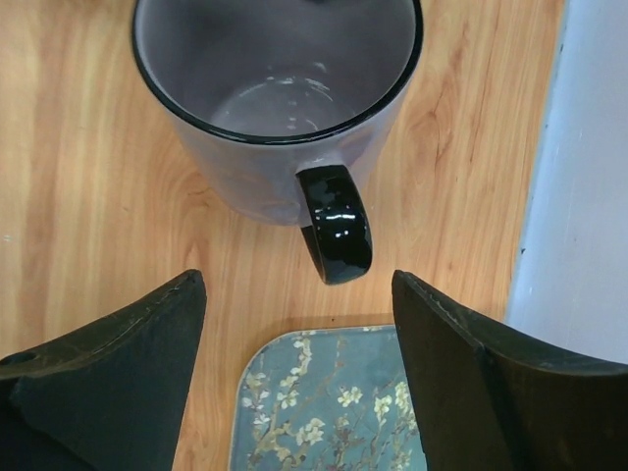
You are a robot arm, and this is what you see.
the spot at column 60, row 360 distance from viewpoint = 0.073 m
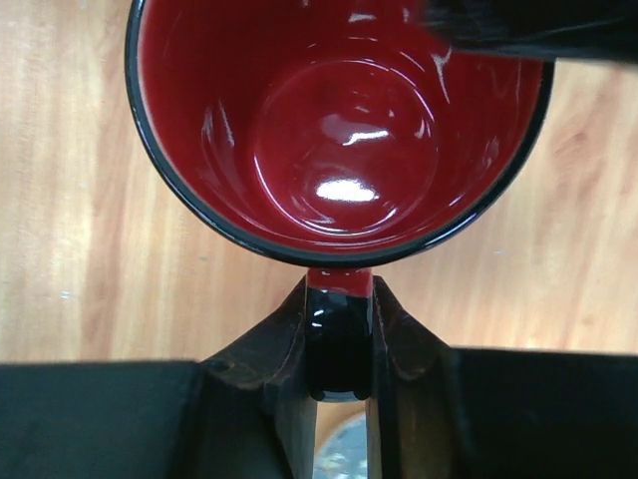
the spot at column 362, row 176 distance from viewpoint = 0.141 m
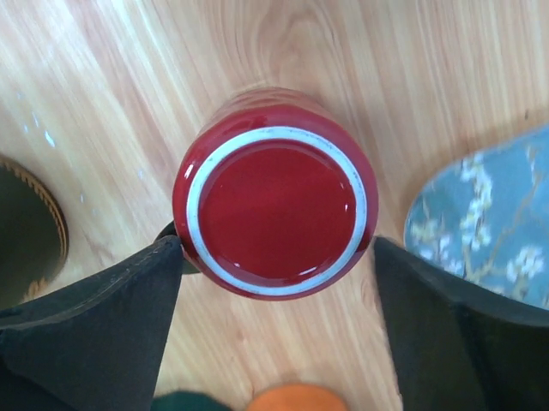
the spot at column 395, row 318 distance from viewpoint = 0.121 m
